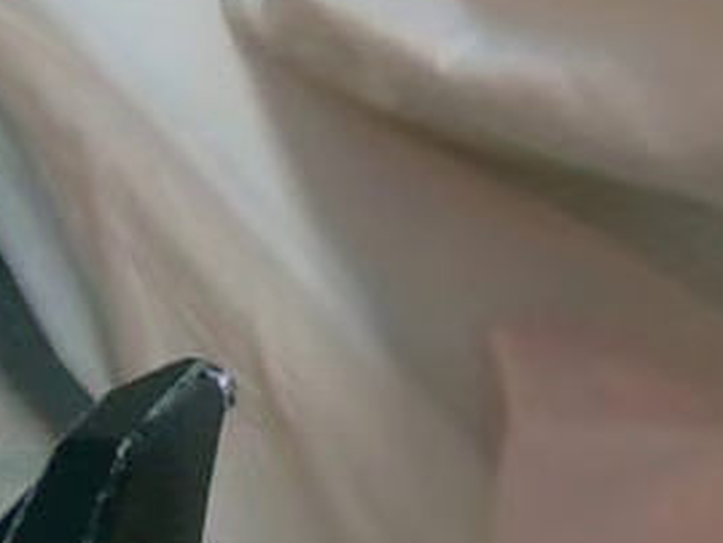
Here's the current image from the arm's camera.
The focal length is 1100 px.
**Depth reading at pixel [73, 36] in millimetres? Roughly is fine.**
528 mm

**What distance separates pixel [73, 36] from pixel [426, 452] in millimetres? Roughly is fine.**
263 mm

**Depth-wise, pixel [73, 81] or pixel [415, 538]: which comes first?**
pixel [415, 538]

